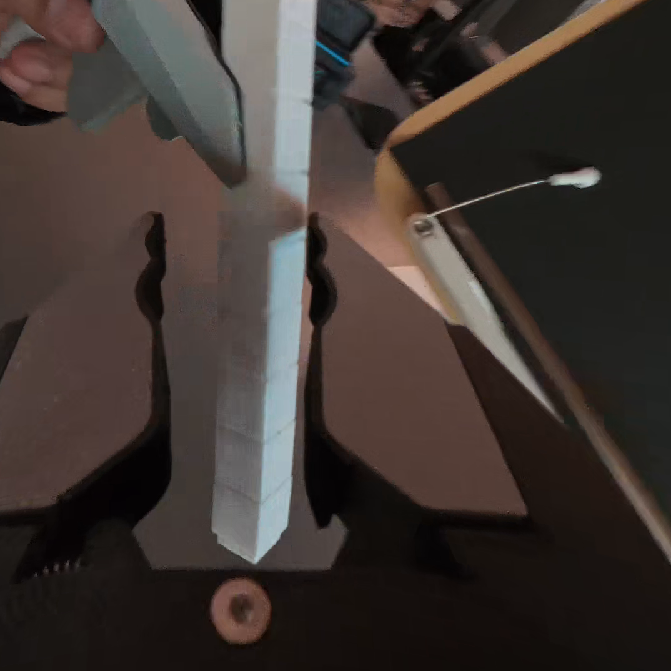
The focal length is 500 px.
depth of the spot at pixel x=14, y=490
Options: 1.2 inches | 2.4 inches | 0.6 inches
2.4 inches
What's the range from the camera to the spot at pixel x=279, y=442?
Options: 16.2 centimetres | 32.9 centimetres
16.2 centimetres
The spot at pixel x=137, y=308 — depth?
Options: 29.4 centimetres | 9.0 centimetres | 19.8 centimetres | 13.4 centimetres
9.0 centimetres
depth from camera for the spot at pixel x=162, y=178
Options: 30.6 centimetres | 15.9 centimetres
30.6 centimetres
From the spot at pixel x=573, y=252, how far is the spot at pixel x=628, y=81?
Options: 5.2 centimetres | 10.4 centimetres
10.4 centimetres
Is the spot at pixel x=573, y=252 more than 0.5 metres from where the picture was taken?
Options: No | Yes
No
